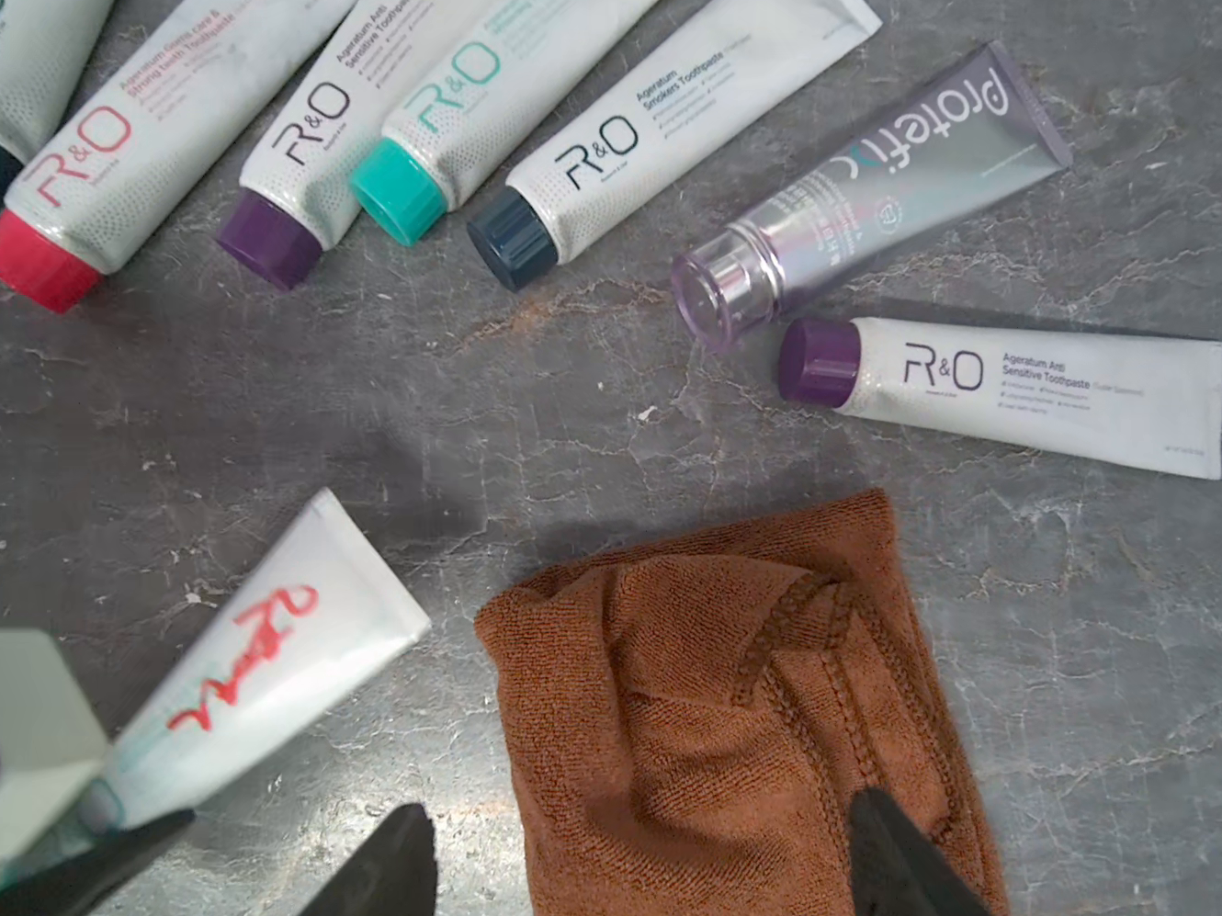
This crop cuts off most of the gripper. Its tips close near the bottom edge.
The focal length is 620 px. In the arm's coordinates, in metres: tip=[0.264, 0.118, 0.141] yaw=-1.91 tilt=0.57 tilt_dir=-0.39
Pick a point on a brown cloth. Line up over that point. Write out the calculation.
Brown cloth: pixel (719, 677)
Spot straight below the gripper: (629, 717)
Error right in the image ≈ 0.026 m
Error up in the image ≈ 0.014 m
Image right, in the arm's axes = (cos(yaw), sin(yaw)) = (cos(-1.91), sin(-1.91)) = (-0.333, -0.943)
Image up, in the arm's axes = (-sin(yaw), cos(yaw)) = (0.943, -0.333)
Move = error right · image right + error up · image up = 0.026 · (-0.333, -0.943) + 0.014 · (0.943, -0.333) = (0.005, -0.029) m
New position = tip + move = (0.264, 0.118) + (0.005, -0.029) = (0.269, 0.089) m
Distance to move = √(0.005² + (-0.029)²) = 0.029 m
Lined up already (within 0.02 m)? 0.029 ≥ 0.02, so no
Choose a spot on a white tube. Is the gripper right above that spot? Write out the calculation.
White tube: pixel (781, 23)
Spot straight below the gripper: (629, 717)
Error right in the image ≈ 0.055 m
Error up in the image ≈ 0.235 m
Image right, in the arm's axes = (cos(yaw), sin(yaw)) = (cos(-1.91), sin(-1.91)) = (-0.333, -0.943)
Image up, in the arm's axes = (-sin(yaw), cos(yaw)) = (0.943, -0.333)
Move = error right · image right + error up · image up = 0.055 · (-0.333, -0.943) + 0.235 · (0.943, -0.333) = (0.203, -0.130) m
New position = tip + move = (0.264, 0.118) + (0.203, -0.130) = (0.467, -0.012) m
Distance to move = √(0.203² + (-0.130)²) = 0.241 m
Lined up (within 0.02 m)? 0.241 ≥ 0.02, so no
